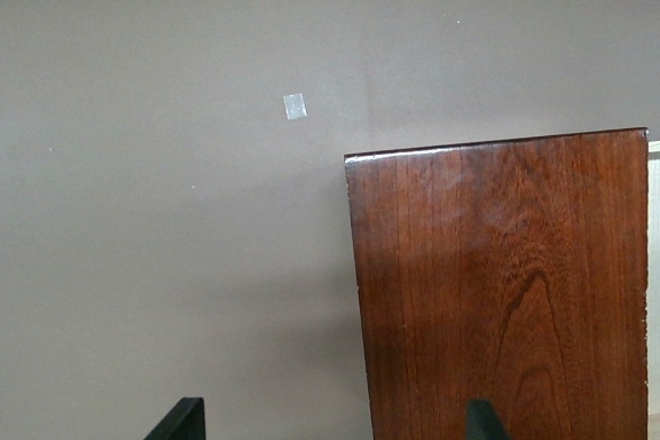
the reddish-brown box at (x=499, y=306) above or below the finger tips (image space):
above
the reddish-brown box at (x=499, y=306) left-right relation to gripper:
right
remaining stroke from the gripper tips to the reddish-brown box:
22.2cm
